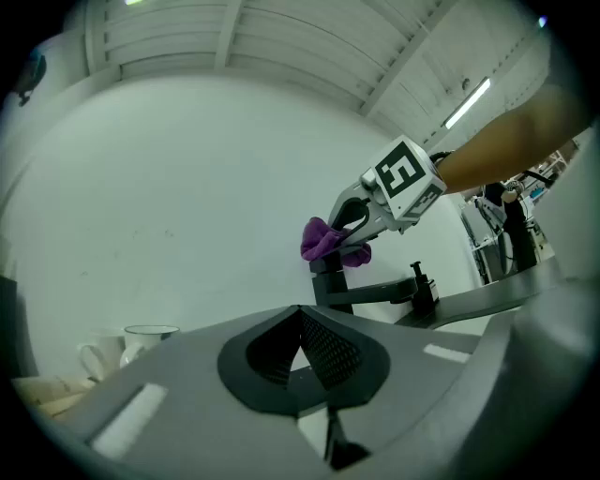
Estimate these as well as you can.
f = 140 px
Input: Looking at this photo, what's the depth of the point at (225, 275)?
Output: Maybe 217 mm.
Input: is the camera less than 200 mm away from the point at (391, 266)
(yes/no)
Output: No
Input: What is the distance between the camera and the cloth at (326, 240)? (Use 'n/a' if it's out of view.)
Output: Estimated at 227 mm.
